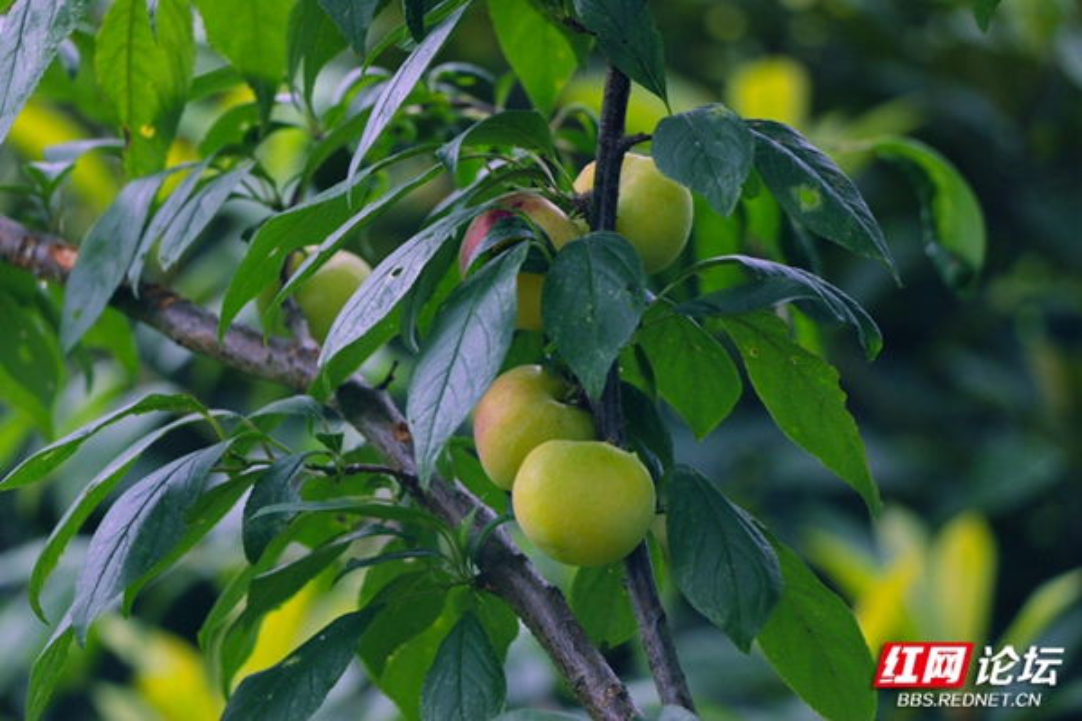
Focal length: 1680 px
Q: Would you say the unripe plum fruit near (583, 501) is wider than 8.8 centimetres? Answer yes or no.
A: No.
